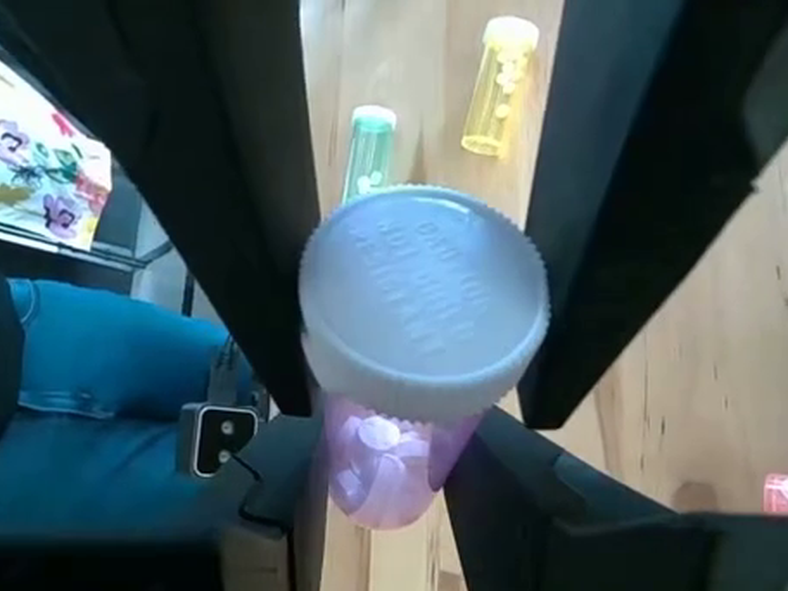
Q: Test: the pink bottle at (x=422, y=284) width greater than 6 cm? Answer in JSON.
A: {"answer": false}
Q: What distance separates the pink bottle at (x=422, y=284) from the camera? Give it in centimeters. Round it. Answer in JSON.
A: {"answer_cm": 6}
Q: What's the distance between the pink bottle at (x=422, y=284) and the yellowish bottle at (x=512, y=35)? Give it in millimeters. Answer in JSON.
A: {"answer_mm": 270}
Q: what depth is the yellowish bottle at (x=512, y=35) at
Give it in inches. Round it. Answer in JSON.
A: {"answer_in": 11}
